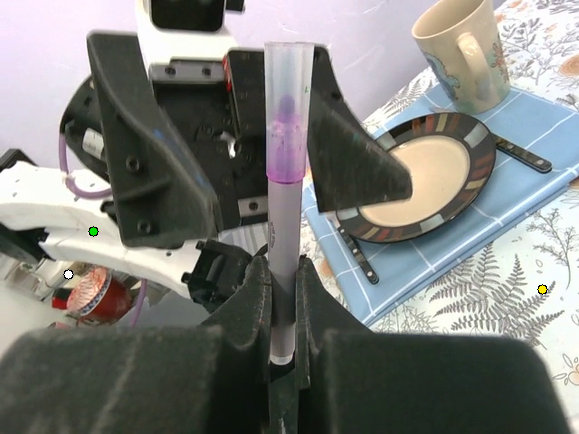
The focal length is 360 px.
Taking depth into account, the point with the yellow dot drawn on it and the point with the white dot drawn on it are 118.3 centimetres apart.
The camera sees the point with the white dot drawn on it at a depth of 107.4 centimetres.
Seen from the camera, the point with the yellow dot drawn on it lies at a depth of 31.9 centimetres.
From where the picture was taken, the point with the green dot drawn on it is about 40.1 centimetres away.
